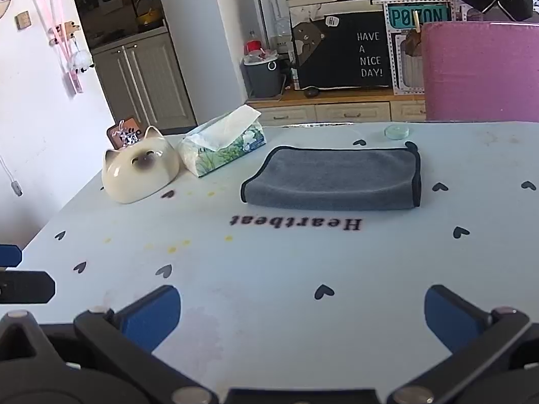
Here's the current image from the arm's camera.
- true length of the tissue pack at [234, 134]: 18.6cm
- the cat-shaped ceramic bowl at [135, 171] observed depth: 71.9cm
